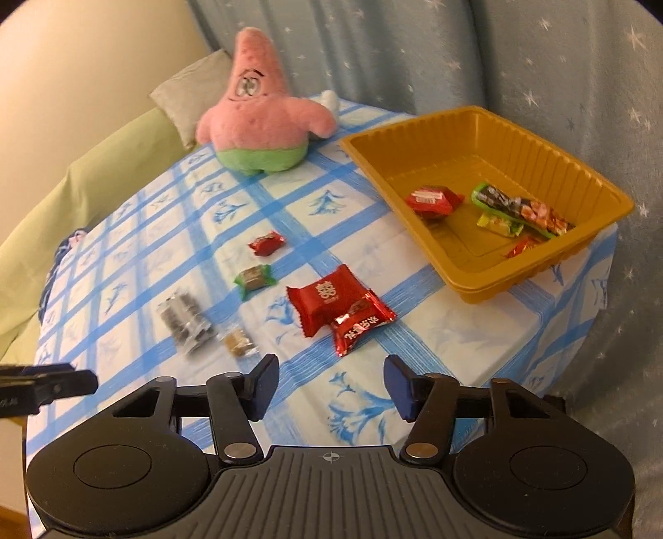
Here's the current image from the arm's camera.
pixel x=261, y=106 distance from viewpoint (mm) = 385
pixel x=387, y=226 distance from lens (mm) = 322
lens-to-pixel x=419, y=143 distance (mm) = 361
